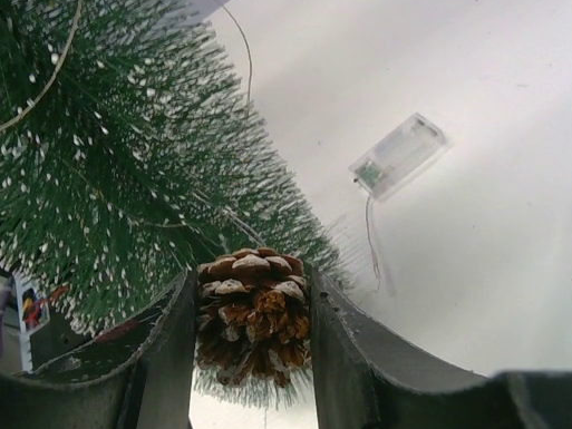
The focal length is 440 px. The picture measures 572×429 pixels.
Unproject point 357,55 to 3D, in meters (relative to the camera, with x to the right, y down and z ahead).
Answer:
(0.074, -0.166, 0.459)

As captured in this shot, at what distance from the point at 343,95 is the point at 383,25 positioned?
9.4 cm

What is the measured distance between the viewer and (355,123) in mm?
421

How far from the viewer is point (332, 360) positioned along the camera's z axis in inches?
3.68

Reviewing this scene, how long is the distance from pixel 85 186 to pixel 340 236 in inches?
9.55

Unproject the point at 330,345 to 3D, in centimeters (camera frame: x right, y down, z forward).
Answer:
(1.0, 2.9, 9.5)

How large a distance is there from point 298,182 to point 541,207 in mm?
198

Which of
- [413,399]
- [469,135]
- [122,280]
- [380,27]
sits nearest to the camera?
[413,399]

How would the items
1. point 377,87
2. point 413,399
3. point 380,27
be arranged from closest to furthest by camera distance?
point 413,399, point 377,87, point 380,27

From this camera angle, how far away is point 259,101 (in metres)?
0.483

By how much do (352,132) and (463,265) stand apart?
162 mm

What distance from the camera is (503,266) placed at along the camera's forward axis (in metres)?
0.316

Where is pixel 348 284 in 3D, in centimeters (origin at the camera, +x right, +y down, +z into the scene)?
(4.9, 5.5, 34.5)

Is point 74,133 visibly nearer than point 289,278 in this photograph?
No

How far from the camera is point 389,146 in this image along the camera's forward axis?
387 mm

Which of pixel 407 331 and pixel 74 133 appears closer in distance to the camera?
pixel 74 133

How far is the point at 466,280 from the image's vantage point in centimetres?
32.1

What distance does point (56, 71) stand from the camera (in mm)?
149

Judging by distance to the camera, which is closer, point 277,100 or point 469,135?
point 469,135

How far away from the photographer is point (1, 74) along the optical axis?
0.147m

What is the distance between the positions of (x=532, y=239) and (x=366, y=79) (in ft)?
0.714

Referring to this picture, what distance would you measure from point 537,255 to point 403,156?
0.426ft

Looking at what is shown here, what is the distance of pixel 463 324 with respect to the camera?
30.8 centimetres
